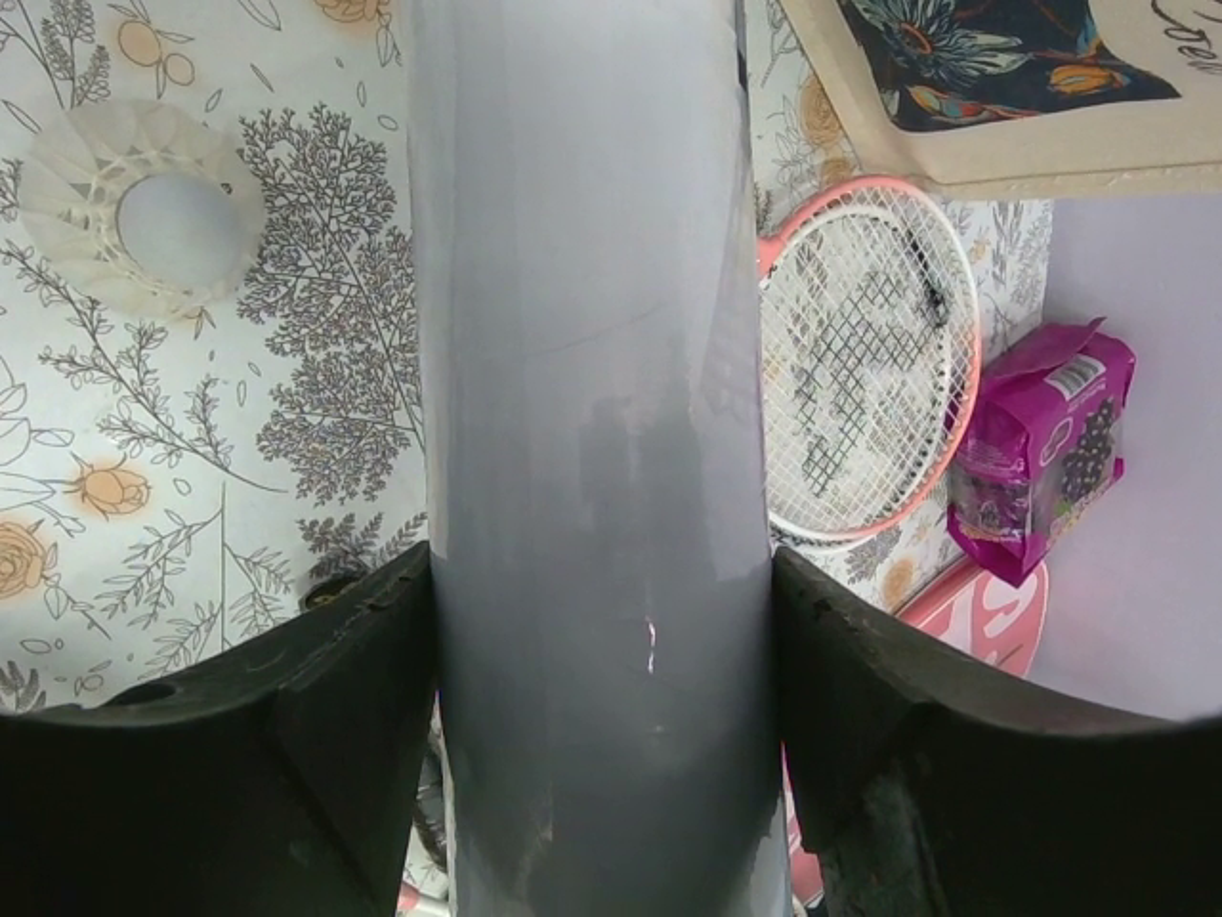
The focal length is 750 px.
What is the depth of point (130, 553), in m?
0.258
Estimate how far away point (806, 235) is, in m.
0.394
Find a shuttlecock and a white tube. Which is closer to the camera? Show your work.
Shuttlecock: at (142, 201), depth ≈ 17.2 cm
White tube: at (583, 163), depth ≈ 10.4 cm
Comparison: 10.4 < 17.2
Answer: white tube
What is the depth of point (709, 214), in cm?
11.1
